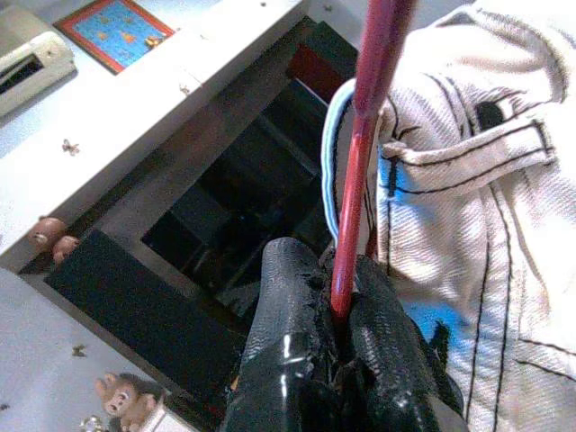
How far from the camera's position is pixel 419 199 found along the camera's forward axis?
10.3cm

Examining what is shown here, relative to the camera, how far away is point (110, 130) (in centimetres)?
80.9

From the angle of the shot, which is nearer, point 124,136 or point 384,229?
point 384,229

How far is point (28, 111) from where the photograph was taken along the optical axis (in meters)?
0.836

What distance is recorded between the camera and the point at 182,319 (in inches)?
31.73

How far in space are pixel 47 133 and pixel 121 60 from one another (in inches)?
10.37

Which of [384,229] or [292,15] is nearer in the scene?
[384,229]

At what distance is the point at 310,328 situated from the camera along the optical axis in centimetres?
6.2

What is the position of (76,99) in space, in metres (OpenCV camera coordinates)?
(-0.499, -0.270, 0.852)

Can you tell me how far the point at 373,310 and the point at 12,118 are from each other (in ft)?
3.365

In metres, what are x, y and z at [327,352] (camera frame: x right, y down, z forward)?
(0.007, 0.023, 0.061)

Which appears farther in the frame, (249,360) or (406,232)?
(406,232)

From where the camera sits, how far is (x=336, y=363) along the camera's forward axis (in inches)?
2.45

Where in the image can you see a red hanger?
[365, 135]

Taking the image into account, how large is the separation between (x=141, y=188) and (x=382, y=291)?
2.860ft

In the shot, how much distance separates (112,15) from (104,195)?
0.484m

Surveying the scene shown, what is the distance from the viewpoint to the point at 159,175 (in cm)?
87.5

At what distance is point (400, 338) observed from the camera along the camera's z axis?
6.3 centimetres
